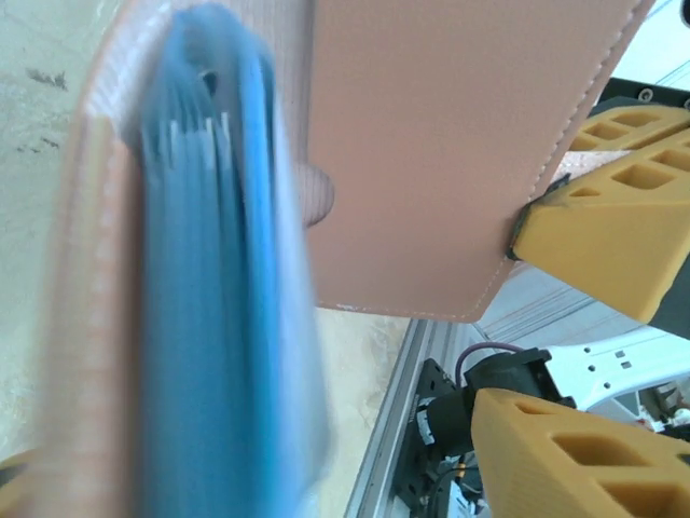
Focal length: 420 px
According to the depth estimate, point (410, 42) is 77 mm from the camera.
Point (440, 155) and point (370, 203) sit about 19 mm from each other.
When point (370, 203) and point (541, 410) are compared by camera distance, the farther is point (370, 203).
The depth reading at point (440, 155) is 93 mm.
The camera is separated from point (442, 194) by 100 mm.
